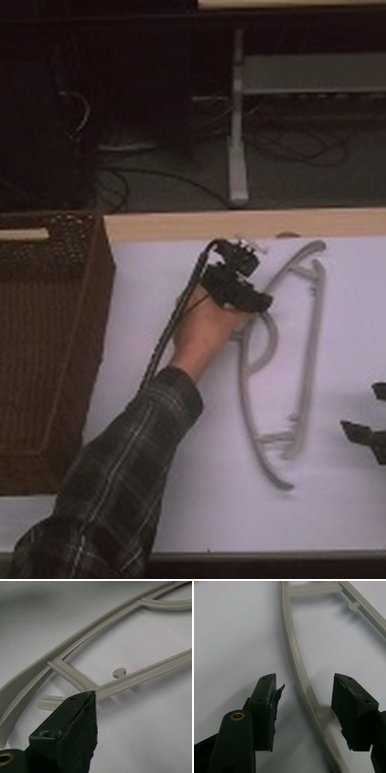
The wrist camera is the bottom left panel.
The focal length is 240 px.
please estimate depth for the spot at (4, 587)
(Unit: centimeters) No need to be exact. 32
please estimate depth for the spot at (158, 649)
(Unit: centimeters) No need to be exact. 21
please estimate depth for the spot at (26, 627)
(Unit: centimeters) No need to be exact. 26
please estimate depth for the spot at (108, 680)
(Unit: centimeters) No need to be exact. 20
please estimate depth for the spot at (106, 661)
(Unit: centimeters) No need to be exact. 22
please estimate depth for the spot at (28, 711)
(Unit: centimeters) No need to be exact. 21
